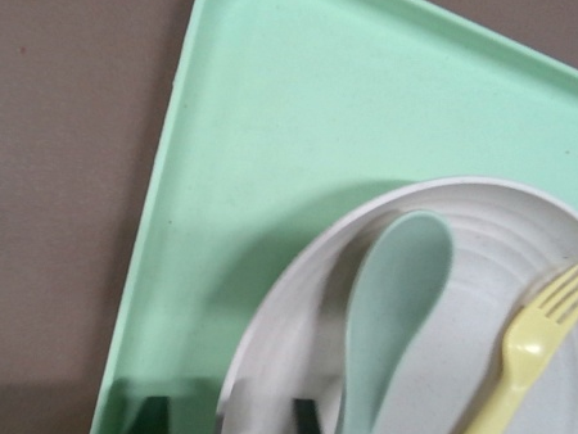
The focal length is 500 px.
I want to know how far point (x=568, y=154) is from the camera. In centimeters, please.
about 23.6 cm
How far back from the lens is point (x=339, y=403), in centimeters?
about 18.6 cm
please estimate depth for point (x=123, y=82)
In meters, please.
about 0.172 m
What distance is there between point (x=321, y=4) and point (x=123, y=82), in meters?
about 0.080 m
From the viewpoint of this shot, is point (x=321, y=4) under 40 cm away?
yes
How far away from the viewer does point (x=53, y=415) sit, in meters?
about 0.160 m
